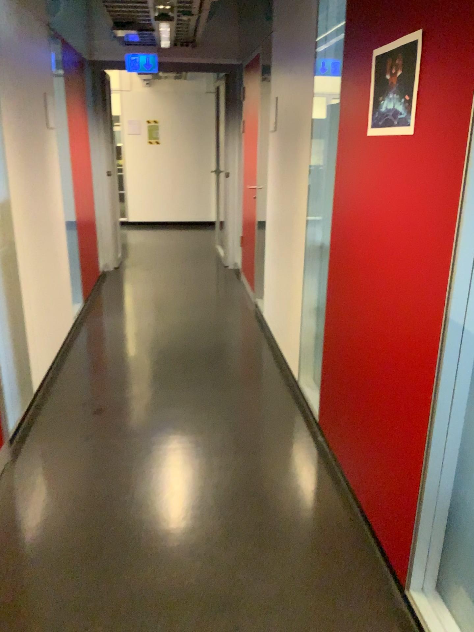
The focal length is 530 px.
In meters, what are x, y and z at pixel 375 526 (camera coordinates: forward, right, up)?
(1.93, 0.51, -0.79)

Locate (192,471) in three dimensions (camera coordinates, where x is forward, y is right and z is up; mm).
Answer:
(2398, -197, -738)

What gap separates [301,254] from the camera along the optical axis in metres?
3.24

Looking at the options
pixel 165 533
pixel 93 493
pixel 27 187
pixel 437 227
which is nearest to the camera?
pixel 437 227

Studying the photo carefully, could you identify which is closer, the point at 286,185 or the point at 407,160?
the point at 407,160

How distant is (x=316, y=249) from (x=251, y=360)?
3.46ft

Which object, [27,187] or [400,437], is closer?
[400,437]

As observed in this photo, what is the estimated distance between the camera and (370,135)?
6.21 ft

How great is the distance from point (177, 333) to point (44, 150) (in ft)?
5.32

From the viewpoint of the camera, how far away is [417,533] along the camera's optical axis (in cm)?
164

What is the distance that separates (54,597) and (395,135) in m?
1.86

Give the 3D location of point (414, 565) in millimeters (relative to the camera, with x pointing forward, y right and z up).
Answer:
(1677, 568, -814)

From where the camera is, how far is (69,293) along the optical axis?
3775 millimetres

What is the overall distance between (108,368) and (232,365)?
32.1 inches

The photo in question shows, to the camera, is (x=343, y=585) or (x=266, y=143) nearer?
(x=343, y=585)

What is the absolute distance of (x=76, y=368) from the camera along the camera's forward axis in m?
3.46

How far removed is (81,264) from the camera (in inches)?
184

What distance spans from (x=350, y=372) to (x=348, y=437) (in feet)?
0.93

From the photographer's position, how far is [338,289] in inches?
94.1

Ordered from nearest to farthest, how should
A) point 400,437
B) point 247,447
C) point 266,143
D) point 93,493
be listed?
point 400,437 → point 93,493 → point 247,447 → point 266,143

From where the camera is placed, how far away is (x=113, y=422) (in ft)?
9.22

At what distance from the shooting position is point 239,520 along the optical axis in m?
2.10

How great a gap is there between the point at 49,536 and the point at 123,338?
2.10 m
